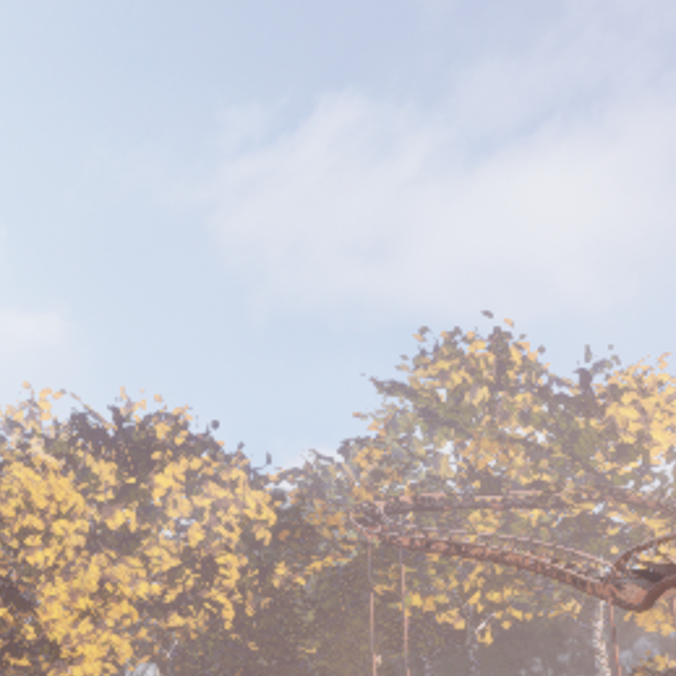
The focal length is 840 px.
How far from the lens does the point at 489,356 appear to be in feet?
268

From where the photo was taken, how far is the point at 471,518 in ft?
249

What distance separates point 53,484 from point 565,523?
3967cm

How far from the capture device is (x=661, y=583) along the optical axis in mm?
26570

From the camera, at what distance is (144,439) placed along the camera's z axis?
6284 centimetres

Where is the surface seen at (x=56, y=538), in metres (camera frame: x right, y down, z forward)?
(-16.48, 11.83, 45.47)

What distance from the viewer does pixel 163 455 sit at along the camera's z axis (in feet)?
214

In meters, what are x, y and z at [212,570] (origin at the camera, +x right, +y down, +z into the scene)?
(-10.05, 18.58, 62.98)

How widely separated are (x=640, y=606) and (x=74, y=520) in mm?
31517

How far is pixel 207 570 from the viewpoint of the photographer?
2491 inches

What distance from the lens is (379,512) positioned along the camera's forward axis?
2247 inches

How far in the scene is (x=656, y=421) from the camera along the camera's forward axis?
73316mm

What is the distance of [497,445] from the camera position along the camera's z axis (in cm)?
7488

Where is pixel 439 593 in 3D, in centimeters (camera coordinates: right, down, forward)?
(923, 2479, 7865)
